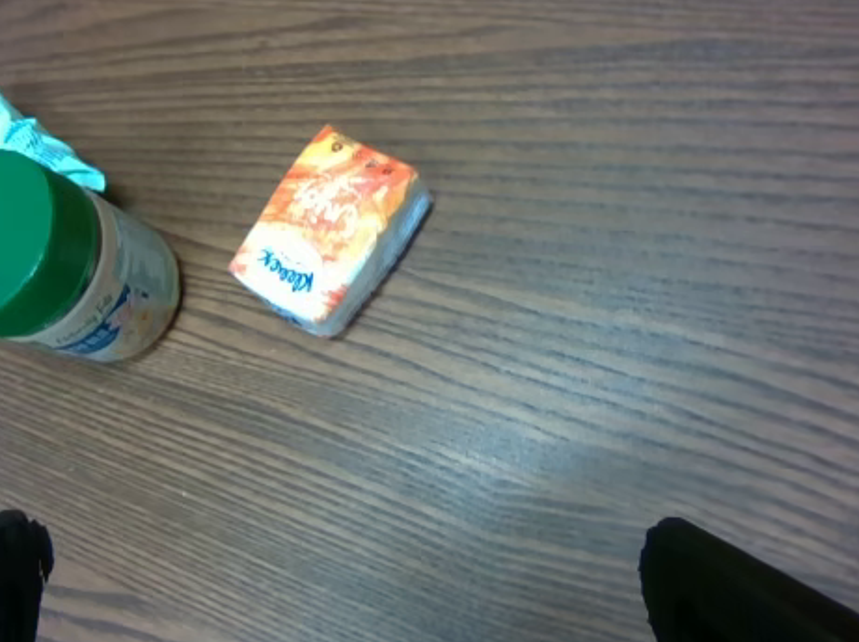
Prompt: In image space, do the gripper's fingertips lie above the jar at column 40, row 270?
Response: No.

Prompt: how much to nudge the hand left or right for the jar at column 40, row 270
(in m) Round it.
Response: Approximately 0.11 m to the left.

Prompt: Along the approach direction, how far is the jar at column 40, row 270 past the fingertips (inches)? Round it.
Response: Close to 5 in.

